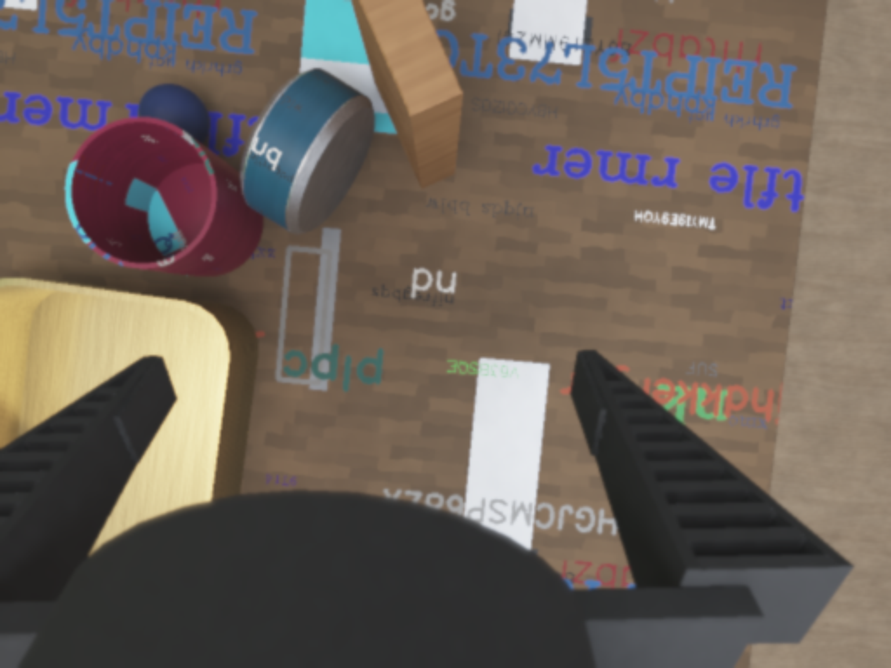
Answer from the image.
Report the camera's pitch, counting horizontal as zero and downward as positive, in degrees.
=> about 88 deg
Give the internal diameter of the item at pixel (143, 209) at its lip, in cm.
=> about 7.0 cm
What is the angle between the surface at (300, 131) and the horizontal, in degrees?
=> about 2 deg
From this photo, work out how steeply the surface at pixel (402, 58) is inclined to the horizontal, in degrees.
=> about 0 deg
